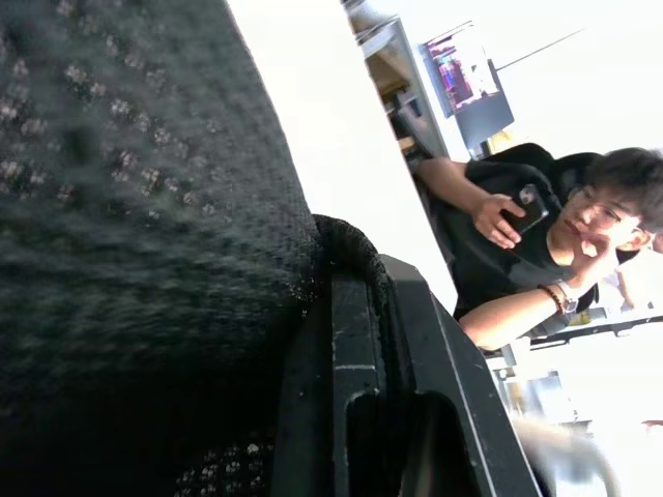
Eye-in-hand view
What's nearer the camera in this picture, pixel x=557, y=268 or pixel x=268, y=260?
Going with pixel x=268, y=260.

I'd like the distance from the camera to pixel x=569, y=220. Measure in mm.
837 mm, roughly.

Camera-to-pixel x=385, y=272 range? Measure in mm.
Depth: 74 mm.

